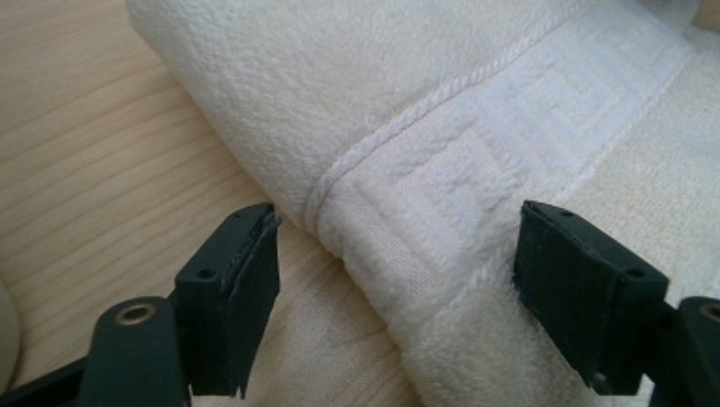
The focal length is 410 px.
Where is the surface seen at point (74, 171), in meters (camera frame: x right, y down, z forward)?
(-0.098, -0.011, 0.137)

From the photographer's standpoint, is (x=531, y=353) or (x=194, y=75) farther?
(x=194, y=75)

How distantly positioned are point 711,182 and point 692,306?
0.315ft

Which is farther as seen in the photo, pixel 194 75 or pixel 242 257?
pixel 194 75

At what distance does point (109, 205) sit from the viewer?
132 millimetres

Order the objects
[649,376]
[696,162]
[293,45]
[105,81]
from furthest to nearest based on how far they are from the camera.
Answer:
[105,81] > [696,162] > [293,45] > [649,376]

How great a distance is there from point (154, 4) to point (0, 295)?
93 mm

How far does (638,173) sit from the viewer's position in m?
0.127

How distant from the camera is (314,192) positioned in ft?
0.338

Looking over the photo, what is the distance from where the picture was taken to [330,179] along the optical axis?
0.101 metres

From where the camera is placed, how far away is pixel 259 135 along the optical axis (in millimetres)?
107

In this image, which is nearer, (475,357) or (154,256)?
(475,357)

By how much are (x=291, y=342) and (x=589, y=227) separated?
0.272 ft

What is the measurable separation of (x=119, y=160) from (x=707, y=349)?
6.34 inches

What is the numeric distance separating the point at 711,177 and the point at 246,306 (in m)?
0.148

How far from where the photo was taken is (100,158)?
141 mm

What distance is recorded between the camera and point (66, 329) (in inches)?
4.40

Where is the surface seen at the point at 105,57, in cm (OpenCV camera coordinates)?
(-10.4, -6.0, 16.5)

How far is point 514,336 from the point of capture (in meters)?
0.085

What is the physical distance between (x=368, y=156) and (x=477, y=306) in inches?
1.73

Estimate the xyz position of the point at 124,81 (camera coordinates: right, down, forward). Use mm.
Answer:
(-93, -48, 159)

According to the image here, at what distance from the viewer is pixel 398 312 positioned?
0.098 metres

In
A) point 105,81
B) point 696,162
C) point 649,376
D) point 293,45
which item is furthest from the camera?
point 105,81
